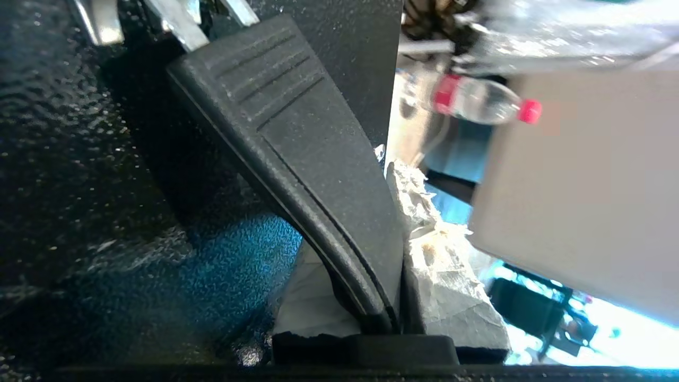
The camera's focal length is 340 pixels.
<question>Which one is farther, camera-wise: the spot at pixel 496,102 or the spot at pixel 490,140? Format: JSON</question>
<answer>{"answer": "spot at pixel 490,140"}</answer>
<question>What distance separates the spot at pixel 467,82 from the camera? (in inches) No need to be exact. Format: JSON</question>
<answer>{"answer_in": 20}</answer>
<question>What's the camera depth reading for the spot at pixel 52,185? (in inches) No need to be exact. Format: JSON</question>
<answer>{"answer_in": 6}</answer>
<question>Are the camera and the spot at pixel 19,62 separated by more than 9 inches? Format: JSON</question>
<answer>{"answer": false}</answer>
<question>Now find how far the spot at pixel 467,82 is from the spot at pixel 19,62. (in inches) No need to be exact. Format: JSON</question>
<answer>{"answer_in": 20}</answer>
